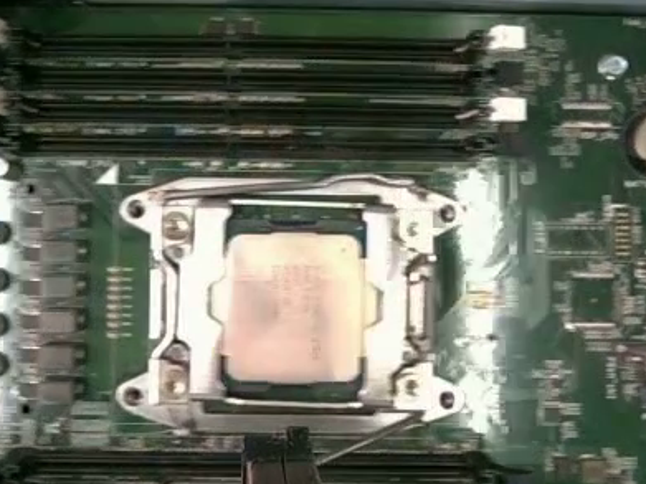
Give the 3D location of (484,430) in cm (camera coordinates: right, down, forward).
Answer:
(4.8, 5.6, 20.8)

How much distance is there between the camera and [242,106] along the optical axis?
19.4cm

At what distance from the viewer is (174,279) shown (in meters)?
0.189

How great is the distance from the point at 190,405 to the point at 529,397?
10.2 cm

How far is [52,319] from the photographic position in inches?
7.21

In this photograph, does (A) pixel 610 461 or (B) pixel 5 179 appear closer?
(B) pixel 5 179

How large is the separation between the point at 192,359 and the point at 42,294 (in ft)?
0.157

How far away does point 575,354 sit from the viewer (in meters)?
0.212

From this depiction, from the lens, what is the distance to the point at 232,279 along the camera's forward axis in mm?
189

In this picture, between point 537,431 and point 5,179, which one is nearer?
point 5,179

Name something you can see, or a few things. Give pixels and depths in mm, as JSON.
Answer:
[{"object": "cpu cover", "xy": [162, 284], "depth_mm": 189}, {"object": "green circuit board", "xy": [605, 303], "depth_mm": 213}]

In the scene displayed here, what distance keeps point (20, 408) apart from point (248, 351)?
71mm

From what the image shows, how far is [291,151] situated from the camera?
197 mm

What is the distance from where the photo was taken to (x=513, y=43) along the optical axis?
7.45 inches

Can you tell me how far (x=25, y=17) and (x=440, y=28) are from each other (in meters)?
0.127

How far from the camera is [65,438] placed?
190 mm

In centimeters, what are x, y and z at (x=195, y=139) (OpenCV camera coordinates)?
(-3.8, -3.1, 19.2)
